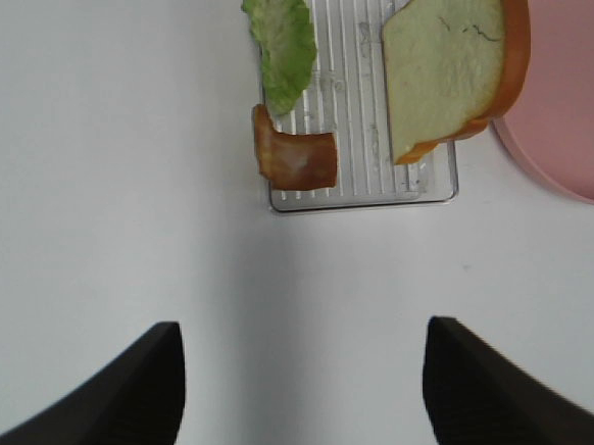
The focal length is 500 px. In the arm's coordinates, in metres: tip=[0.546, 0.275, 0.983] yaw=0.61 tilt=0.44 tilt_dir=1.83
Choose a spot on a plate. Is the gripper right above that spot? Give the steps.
Plate: at (565, 130)
Going straight down, the gripper lands at: (239, 283)
Offset right in the image ≈ 0.263 m
Offset up in the image ≈ 0.127 m
Image right, in the arm's axes = (cos(yaw), sin(yaw)) = (cos(0.61), sin(0.61)) = (0.820, 0.573)
Image up, in the arm's axes = (-sin(yaw), cos(yaw)) = (-0.573, 0.820)
Move = offset right × image right + offset up × image up = 0.263 × (0.820, 0.573) + 0.127 × (-0.573, 0.820) = (0.143, 0.255) m
New position = tip + move = (0.546, 0.275) + (0.143, 0.255) = (0.689, 0.530) m
Length of the move = √(0.143² + 0.255²) = 0.292 m
Lined up (within 0.02 m)? 0.292 ≥ 0.02, so no
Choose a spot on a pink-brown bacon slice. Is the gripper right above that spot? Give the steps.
Pink-brown bacon slice: at (298, 162)
Going straight down, the gripper lands at: (239, 283)
Offset right in the image ≈ 0.041 m
Offset up in the image ≈ 0.090 m
Image right, in the arm's axes = (cos(yaw), sin(yaw)) = (cos(0.61), sin(0.61)) = (0.820, 0.573)
Image up, in the arm's axes = (-sin(yaw), cos(yaw)) = (-0.573, 0.820)
Move = offset right × image right + offset up × image up = 0.041 × (0.820, 0.573) + 0.090 × (-0.573, 0.820) = (-0.018, 0.097) m
New position = tip + move = (0.546, 0.275) + (-0.018, 0.097) = (0.528, 0.372) m
Length of the move = √((-0.018)² + 0.097²) = 0.099 m
Lined up (within 0.02 m)? 0.099 ≥ 0.02, so no
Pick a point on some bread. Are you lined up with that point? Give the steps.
Bread: at (457, 55)
Going straight down, the gripper lands at: (239, 283)
Offset right in the image ≈ 0.121 m
Offset up in the image ≈ 0.144 m
Image right, in the arm's axes = (cos(yaw), sin(yaw)) = (cos(0.61), sin(0.61)) = (0.820, 0.573)
Image up, in the arm's axes = (-sin(yaw), cos(yaw)) = (-0.573, 0.820)
Move = offset right × image right + offset up × image up = 0.121 × (0.820, 0.573) + 0.144 × (-0.573, 0.820) = (0.017, 0.187) m
New position = tip + move = (0.546, 0.275) + (0.017, 0.187) = (0.563, 0.462) m
Length of the move = √(0.017² + 0.187²) = 0.188 m
Lined up (within 0.02 m)? 0.188 ≥ 0.02, so no
